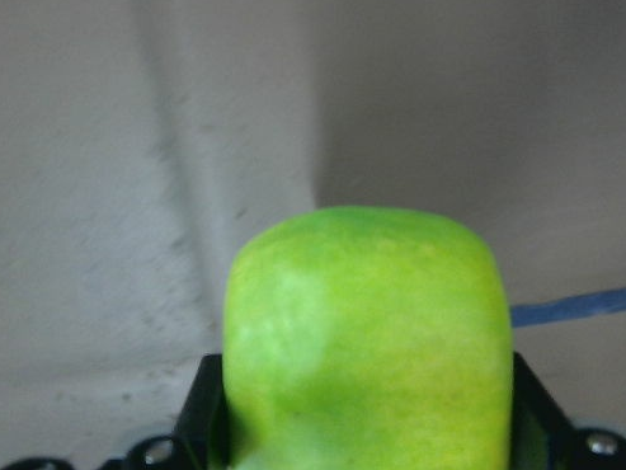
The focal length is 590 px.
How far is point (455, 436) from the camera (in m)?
0.125
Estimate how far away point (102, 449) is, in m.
0.254
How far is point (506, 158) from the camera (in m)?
0.218
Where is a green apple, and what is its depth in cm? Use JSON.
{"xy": [368, 325], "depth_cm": 12.6}
